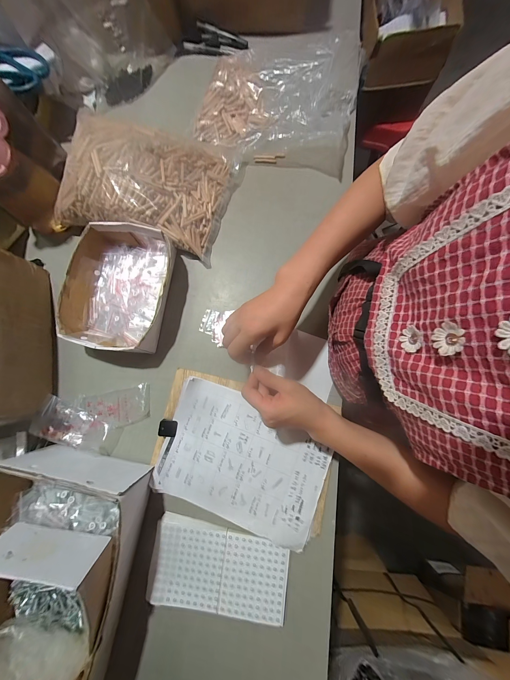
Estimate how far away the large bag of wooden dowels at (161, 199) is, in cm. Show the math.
Endpoints: (65, 165), (226, 211)
Physical size ≈ 34.8 cm
Size in pixels = √((226 − 65)² + (211 − 165)²) = 167 px
Focal length ≈ 230 px
Depth = focal length × physical size / size in pixels = 230 × 34.8 / 167 = 47.9 cm
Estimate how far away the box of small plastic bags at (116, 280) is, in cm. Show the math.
Endpoints: (128, 223), (103, 350)
Physical size ≈ 25.5 cm
Size in pixels = √((128 − 103)² + (350 − 223)²) = 129 px
Depth = focal length × physical size / size in pixels = 230 × 25.5 / 129 = 45.5 cm
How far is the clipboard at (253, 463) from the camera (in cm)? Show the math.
Endpoints: (163, 436), (317, 506)
Physical size ≈ 30.7 cm
Size in pixels = √((317 − 163)² + (506 − 436)²) = 169 px
Depth = focal length × physical size / size in pixels = 230 × 30.7 / 169 = 41.8 cm
